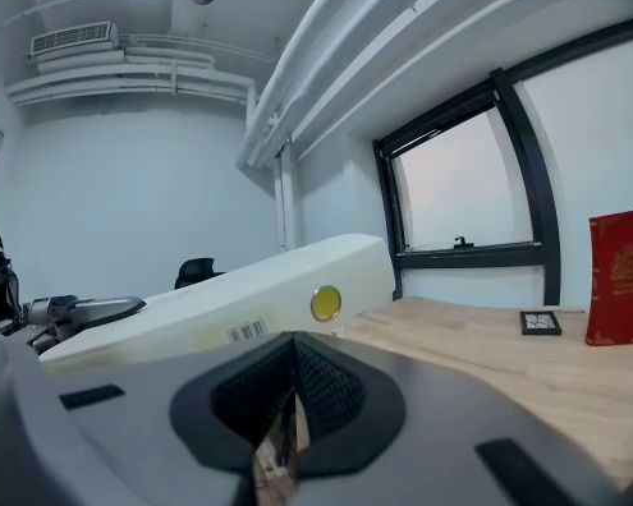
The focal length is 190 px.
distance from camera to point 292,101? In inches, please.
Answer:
Approximately 41.9 inches
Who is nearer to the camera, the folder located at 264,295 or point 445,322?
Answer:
The folder located at 264,295
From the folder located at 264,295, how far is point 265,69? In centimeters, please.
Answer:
Approximately 267.5 centimeters
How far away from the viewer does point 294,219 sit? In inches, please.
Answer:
Approximately 65.4 inches
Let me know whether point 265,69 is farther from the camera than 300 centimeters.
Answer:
Nope
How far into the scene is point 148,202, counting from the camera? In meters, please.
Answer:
Approximately 1.402 meters
